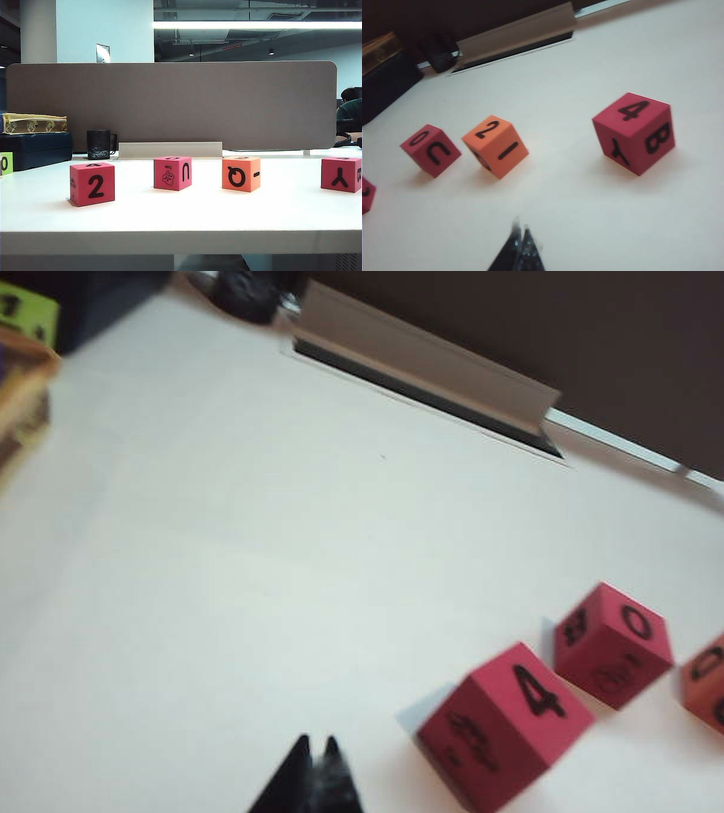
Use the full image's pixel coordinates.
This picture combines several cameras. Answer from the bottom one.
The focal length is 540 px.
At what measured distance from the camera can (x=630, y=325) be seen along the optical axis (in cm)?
71.4

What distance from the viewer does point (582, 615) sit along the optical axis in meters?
0.36

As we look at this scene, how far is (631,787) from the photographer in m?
0.30

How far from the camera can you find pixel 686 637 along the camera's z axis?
475mm

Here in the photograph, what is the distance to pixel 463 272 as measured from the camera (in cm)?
66.1

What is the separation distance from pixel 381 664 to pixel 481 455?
0.37 metres

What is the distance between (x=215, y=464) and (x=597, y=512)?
17.58 inches

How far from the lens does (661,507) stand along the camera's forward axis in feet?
2.43

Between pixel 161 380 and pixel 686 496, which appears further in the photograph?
pixel 686 496

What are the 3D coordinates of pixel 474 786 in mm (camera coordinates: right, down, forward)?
(51, 112, 248)

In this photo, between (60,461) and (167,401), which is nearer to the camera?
(60,461)

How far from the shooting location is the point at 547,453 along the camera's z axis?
27.70 inches

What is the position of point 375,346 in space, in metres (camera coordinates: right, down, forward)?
(0.017, -0.247, 0.683)

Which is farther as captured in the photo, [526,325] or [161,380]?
[526,325]

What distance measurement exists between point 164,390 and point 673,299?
647mm

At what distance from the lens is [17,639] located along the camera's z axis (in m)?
0.22

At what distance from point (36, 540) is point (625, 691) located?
347 millimetres
